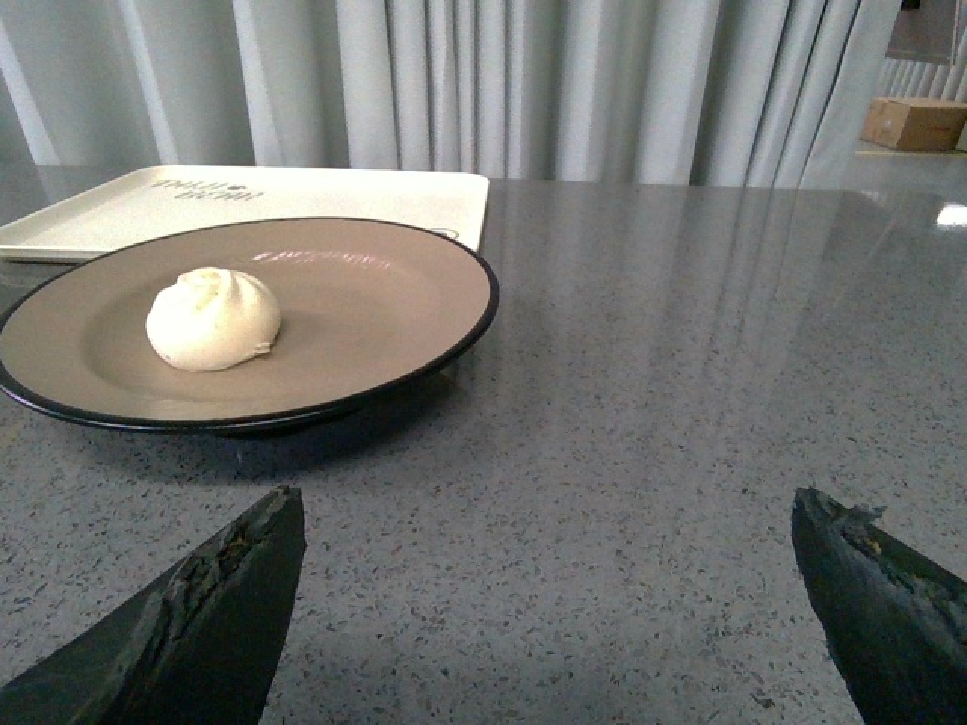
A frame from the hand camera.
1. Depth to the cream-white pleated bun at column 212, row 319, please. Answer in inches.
10.3 in, roughly.
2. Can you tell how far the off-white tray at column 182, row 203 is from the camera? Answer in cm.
That's 59.7 cm.
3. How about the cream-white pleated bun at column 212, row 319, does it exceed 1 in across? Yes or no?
Yes.
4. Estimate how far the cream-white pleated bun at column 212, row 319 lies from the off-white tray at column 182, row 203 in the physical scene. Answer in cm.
roughly 40.8 cm
